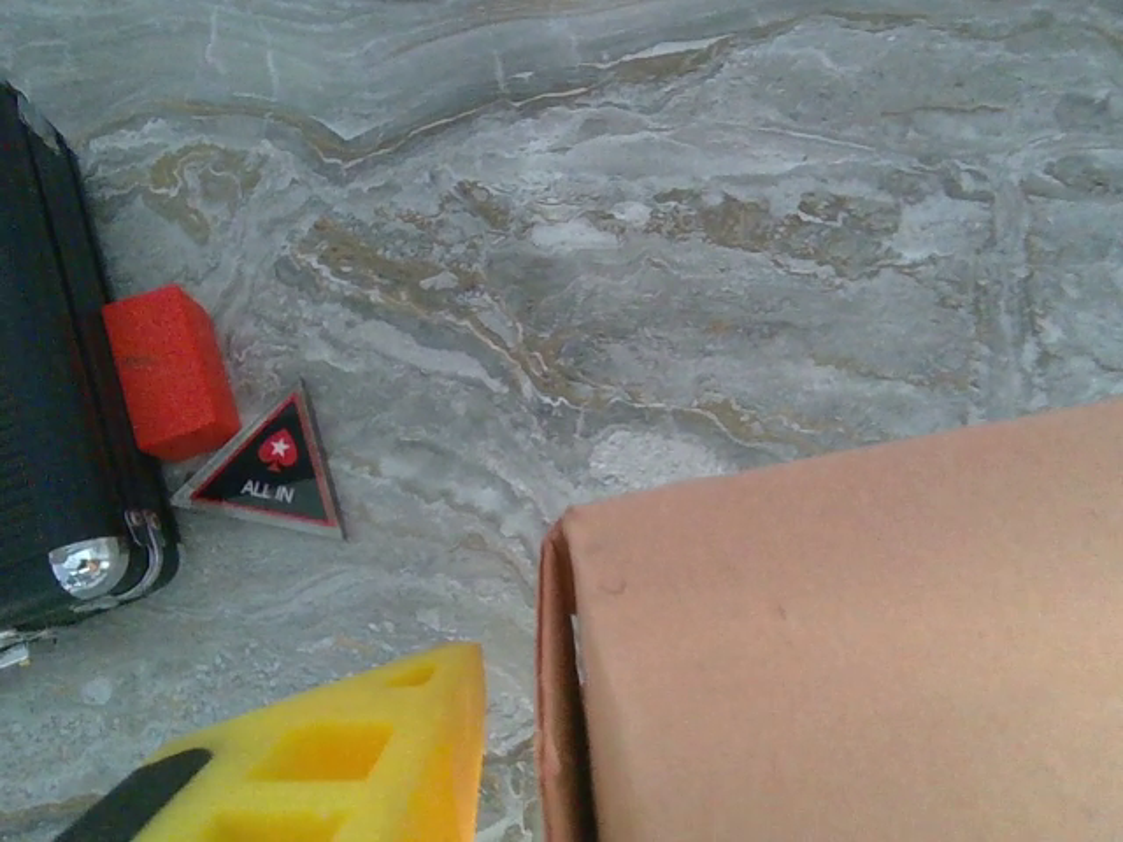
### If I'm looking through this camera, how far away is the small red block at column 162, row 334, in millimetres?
Approx. 260mm

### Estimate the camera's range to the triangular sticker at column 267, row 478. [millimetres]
Approx. 273mm

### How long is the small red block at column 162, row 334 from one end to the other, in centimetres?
Approx. 6.5cm

